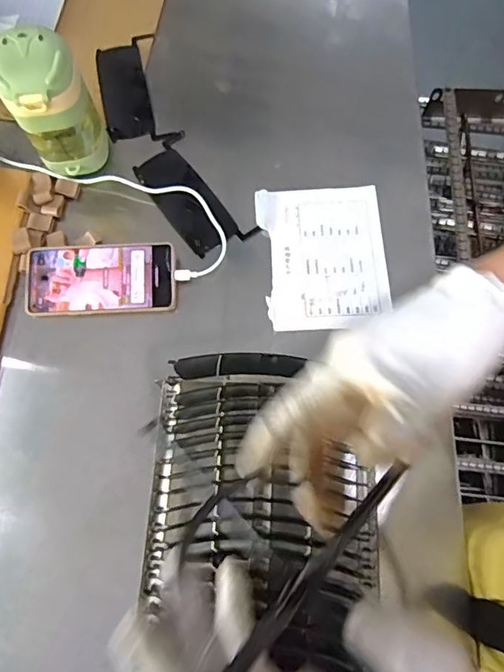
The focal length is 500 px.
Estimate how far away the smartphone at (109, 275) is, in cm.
54.6
